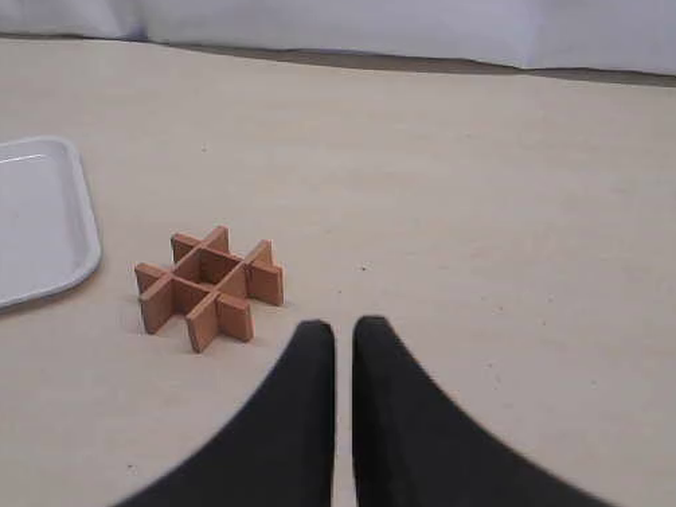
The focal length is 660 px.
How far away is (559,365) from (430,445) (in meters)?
0.31

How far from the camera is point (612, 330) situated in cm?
38.1

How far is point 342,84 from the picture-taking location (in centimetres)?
63.2

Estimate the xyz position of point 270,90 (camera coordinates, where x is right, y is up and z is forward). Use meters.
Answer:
(-0.064, 0.154, 0.619)

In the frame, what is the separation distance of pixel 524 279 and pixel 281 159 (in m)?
0.21

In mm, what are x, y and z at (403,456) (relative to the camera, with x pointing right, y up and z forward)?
(7, -22, 73)

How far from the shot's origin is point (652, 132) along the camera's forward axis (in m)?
0.56

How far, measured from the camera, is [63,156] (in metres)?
0.51

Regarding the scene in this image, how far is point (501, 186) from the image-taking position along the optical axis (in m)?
0.49

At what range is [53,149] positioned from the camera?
0.52 metres

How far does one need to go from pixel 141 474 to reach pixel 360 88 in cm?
42.5

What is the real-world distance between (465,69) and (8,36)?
1.632ft

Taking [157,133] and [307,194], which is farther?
[157,133]

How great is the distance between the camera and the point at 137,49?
69.2 cm

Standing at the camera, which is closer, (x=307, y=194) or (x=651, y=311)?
(x=651, y=311)

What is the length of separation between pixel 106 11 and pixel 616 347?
0.59 meters

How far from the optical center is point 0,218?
0.45 m

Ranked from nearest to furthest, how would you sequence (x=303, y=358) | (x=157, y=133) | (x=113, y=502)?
1. (x=303, y=358)
2. (x=113, y=502)
3. (x=157, y=133)

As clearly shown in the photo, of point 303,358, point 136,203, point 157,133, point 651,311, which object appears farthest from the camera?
point 157,133

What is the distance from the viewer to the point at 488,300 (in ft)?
1.30

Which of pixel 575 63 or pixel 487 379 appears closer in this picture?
pixel 487 379

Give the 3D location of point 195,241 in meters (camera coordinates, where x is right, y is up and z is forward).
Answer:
(-0.086, 0.007, 0.398)

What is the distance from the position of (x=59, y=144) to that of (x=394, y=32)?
0.33 m
